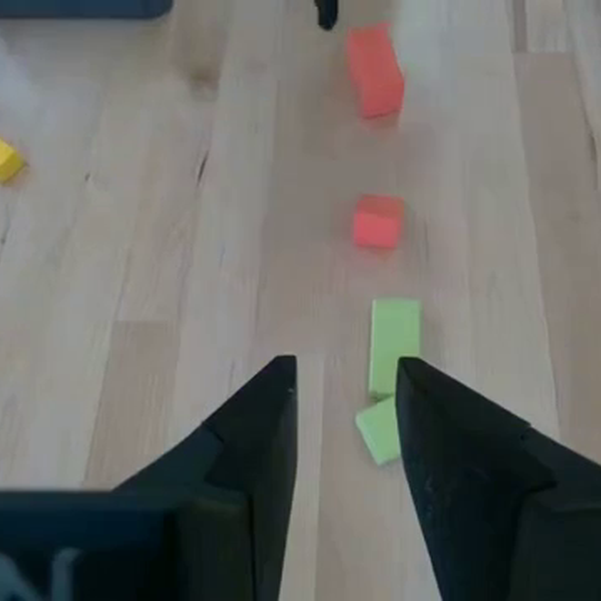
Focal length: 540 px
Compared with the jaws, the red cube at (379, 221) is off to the right.
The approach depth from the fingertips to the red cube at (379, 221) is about 25.9 cm.
